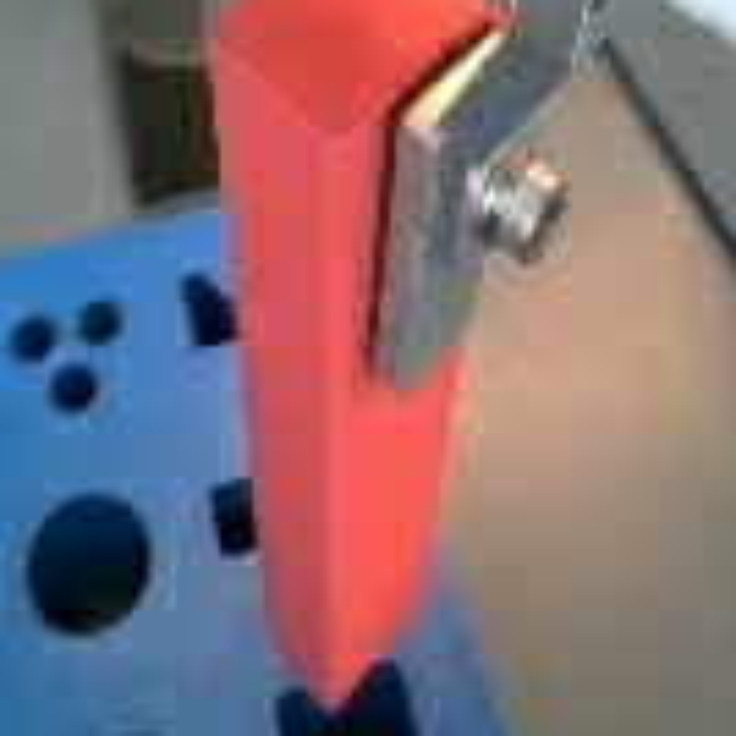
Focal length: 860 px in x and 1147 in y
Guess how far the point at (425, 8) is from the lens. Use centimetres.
Approximately 13.0 cm.
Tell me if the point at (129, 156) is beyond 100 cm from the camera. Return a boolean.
False
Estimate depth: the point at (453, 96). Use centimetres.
Approximately 12.1 cm.
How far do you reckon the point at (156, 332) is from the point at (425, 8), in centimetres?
Approximately 22.8 cm.
